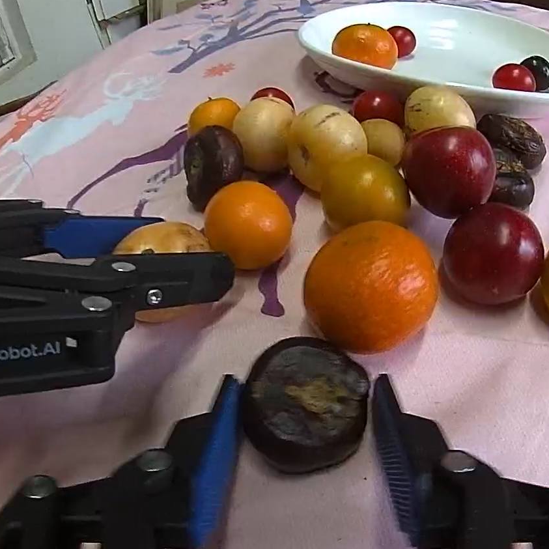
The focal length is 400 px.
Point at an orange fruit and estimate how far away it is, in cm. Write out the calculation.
Position in the image: (372, 282)
Edge pixels: (311, 321), (430, 253)
Apparent size = √((430 − 311)² + (321 − 253)²) = 137 px
Actual size ≈ 4.4 cm
Depth = focal length × actual size ÷ apparent size = 400 × 4.4 ÷ 137 = 12.8 cm
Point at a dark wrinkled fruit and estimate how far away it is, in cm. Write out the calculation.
Position in the image: (303, 403)
Edge pixels: (241, 400), (367, 410)
Apparent size = √((367 − 241)² + (410 − 400)²) = 126 px
Actual size ≈ 3.6 cm
Depth = focal length × actual size ÷ apparent size = 400 × 3.6 ÷ 126 = 11.4 cm
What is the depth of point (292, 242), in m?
0.180
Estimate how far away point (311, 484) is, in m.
0.111
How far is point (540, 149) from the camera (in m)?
0.187
